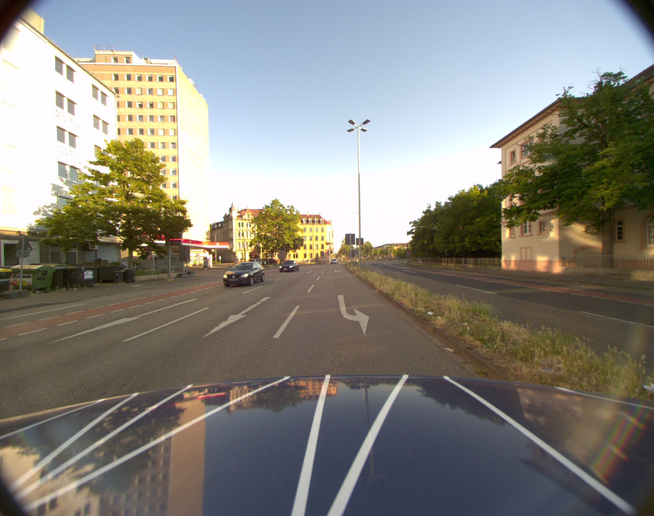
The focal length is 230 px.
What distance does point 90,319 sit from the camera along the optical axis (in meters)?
7.18

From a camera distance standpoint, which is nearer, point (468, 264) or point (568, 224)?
point (568, 224)

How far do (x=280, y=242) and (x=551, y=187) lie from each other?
4687 centimetres

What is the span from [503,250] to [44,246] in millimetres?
39214

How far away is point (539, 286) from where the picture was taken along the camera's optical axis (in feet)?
40.2

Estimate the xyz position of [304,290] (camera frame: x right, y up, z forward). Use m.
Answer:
(-1.26, -1.55, 12.00)

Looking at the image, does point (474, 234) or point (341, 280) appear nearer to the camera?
point (341, 280)

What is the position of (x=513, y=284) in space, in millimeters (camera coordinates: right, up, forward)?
(10642, -1386, 13168)

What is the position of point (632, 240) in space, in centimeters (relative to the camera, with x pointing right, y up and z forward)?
(2115, 138, 1598)

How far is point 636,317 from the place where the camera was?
5982mm

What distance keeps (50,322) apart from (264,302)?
630cm

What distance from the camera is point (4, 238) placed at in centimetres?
1495

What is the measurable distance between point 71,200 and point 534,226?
35991 millimetres

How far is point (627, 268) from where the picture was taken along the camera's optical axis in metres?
16.2

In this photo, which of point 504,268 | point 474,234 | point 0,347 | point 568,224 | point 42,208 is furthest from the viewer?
point 474,234

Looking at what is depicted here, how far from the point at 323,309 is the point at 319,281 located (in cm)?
875

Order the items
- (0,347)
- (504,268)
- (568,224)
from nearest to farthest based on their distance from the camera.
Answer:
1. (0,347)
2. (568,224)
3. (504,268)

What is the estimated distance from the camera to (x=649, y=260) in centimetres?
1515

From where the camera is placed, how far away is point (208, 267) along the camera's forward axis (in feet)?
127

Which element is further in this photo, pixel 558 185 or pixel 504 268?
pixel 504 268

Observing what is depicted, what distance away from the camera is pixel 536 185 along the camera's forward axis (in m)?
15.9

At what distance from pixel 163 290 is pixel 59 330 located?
870cm

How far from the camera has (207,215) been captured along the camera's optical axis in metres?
59.2
